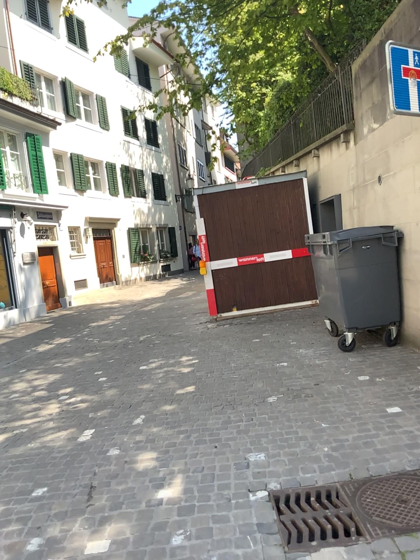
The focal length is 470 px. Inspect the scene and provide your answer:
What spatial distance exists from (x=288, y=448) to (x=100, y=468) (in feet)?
4.09

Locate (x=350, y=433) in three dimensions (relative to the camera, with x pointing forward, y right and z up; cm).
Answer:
(313, 93, -104)

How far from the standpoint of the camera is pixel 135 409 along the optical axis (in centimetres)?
419

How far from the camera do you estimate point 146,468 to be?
300cm

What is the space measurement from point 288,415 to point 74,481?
160 centimetres

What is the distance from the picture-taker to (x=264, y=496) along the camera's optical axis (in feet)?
8.28

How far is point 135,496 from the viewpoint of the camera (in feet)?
8.76

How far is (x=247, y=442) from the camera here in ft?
10.5

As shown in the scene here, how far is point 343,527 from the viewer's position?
7.19 ft

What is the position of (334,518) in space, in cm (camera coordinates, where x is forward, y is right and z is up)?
(227, 60, -117)

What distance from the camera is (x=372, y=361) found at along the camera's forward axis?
15.1ft

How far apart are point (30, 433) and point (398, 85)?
4.15 m

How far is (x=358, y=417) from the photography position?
11.0 ft

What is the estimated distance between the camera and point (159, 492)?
2.68 metres

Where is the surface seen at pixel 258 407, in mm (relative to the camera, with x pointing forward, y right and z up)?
(3838, 389, -1058)
